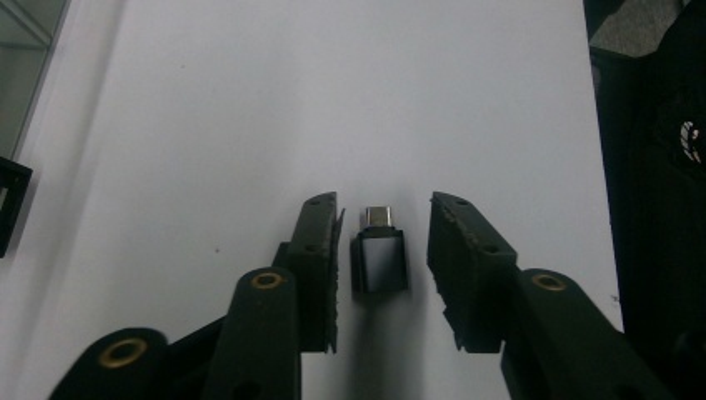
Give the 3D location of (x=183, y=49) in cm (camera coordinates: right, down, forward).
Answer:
(-6.1, -5.4, 13.0)

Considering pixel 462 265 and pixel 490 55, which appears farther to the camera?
pixel 490 55

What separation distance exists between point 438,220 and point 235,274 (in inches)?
2.53

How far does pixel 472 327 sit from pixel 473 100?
0.09m

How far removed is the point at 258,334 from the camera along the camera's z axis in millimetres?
54

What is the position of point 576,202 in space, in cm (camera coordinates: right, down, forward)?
(7.9, 0.1, 12.8)

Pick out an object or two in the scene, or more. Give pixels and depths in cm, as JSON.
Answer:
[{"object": "white bench", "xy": [333, 100], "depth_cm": 12.9}, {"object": "small dark adapter", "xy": [380, 260], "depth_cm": 10.9}]

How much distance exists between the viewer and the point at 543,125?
13.4cm

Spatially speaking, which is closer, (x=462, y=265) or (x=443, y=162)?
(x=462, y=265)

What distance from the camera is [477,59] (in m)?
0.14

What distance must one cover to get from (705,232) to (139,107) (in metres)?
0.23

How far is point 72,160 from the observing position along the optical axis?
11.7 cm

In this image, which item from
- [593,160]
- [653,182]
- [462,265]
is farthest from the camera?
[653,182]

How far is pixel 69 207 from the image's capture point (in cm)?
11.3

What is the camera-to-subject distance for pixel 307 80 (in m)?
0.13

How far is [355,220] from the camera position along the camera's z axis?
0.12 metres

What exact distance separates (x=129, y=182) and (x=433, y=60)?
4.53 inches

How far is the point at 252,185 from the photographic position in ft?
0.39
